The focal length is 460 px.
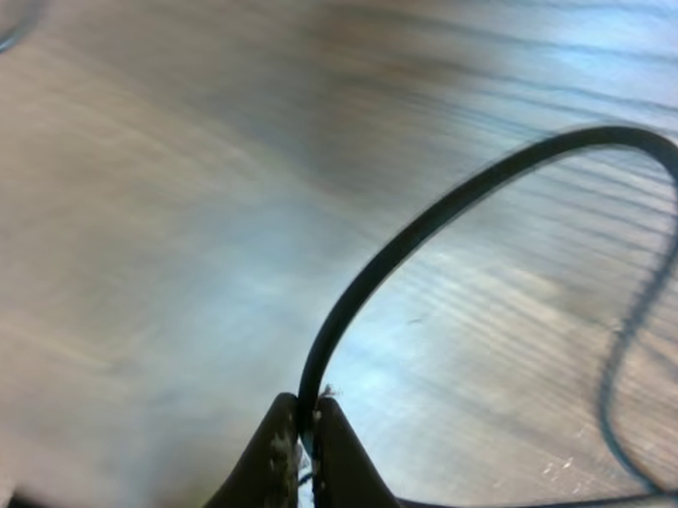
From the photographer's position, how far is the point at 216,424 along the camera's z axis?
0.29 metres

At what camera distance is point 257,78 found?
188 millimetres

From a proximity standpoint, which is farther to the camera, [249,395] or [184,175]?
[249,395]

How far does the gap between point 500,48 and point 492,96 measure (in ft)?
0.06

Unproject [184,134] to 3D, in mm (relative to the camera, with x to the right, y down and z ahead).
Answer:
(-70, -54, 204)

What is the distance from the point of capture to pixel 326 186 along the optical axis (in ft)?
0.67

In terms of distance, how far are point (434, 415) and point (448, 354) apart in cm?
4.3

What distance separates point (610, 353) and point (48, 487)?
0.43m

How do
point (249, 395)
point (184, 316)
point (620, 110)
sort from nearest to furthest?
point (620, 110) < point (184, 316) < point (249, 395)

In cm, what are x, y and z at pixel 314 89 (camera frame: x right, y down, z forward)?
(-1.0, -6.7, 18.6)

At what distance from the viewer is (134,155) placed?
213mm

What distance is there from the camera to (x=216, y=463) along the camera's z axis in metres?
0.31

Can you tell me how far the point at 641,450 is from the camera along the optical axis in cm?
24.1

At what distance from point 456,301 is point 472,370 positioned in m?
0.04

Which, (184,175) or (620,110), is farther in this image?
(184,175)

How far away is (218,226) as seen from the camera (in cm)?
22.3

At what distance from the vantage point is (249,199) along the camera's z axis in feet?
0.70

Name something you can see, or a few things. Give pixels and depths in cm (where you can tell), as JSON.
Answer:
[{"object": "thin black cable", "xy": [451, 212]}, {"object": "wooden table", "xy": [112, 256], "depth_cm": 24.3}]
